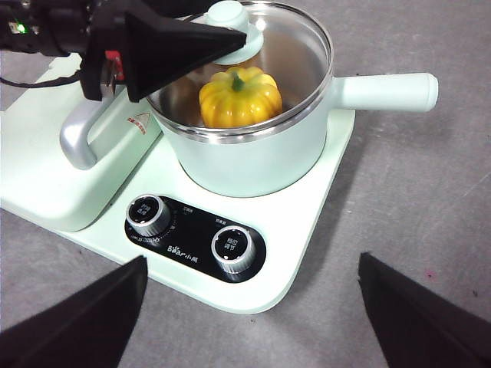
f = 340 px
(1) State whether the knob appears left or right of the gripper. Reply in plain English.
Solution: Going by the photo, left.
(2) Give the straight-line distance between the small steamer and the tool tip. Give it in centimetres. Round it. Reply in plain English.
Solution: About 16 centimeters straight-line.
(3) Operator question: is the pumpkin to the gripper's left in this view?
Solution: yep
(4) vertical offset, wrist-cam image, gripper line to the pumpkin
Give it in centimetres. Round it. Reply in plain English.
Solution: A correction of 3 centimeters up.
